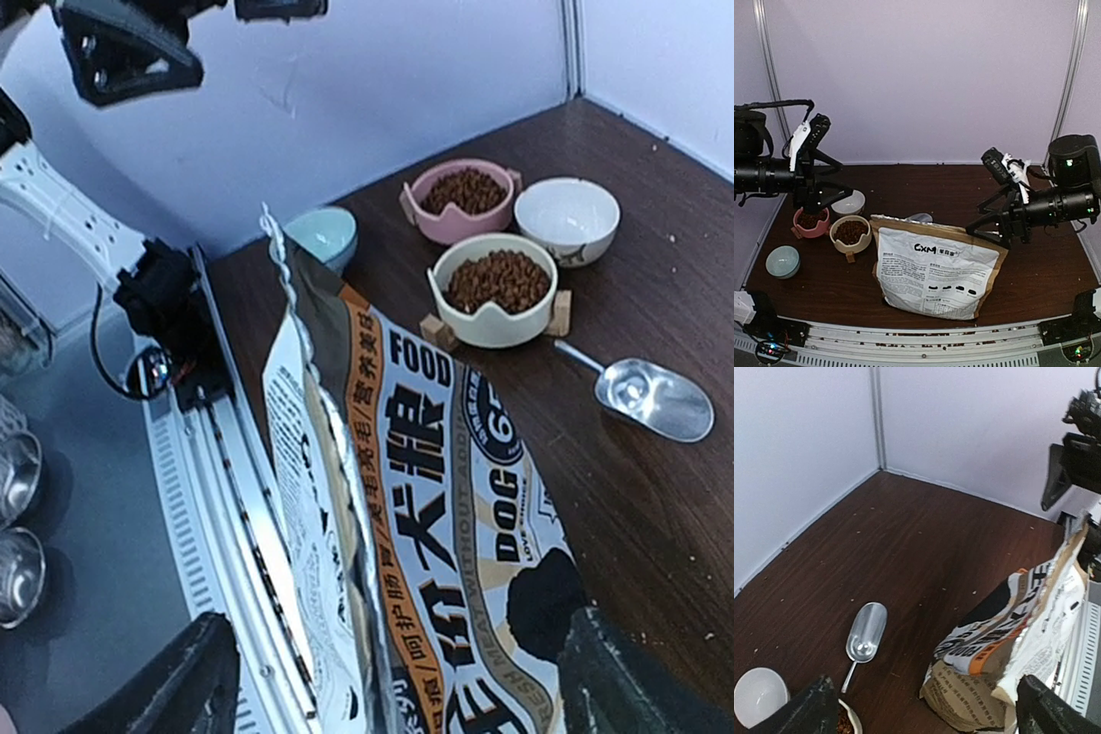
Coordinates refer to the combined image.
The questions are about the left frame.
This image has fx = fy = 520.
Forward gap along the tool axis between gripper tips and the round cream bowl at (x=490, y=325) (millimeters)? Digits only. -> 388
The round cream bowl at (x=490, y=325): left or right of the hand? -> right
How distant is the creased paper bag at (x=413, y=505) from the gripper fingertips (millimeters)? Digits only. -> 133
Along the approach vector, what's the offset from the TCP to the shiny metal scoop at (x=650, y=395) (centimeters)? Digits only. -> 30.6
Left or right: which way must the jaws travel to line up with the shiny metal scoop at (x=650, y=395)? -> right
